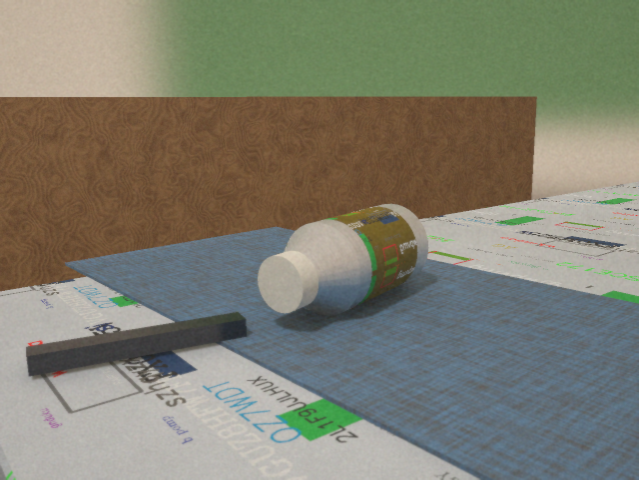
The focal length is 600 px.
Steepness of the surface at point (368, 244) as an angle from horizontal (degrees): 58 deg
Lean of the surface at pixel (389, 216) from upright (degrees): 61 deg
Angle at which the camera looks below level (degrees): 12 deg
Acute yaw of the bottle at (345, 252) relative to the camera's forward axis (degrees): 37 deg
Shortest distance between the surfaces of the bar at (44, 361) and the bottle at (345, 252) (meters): 0.014 m
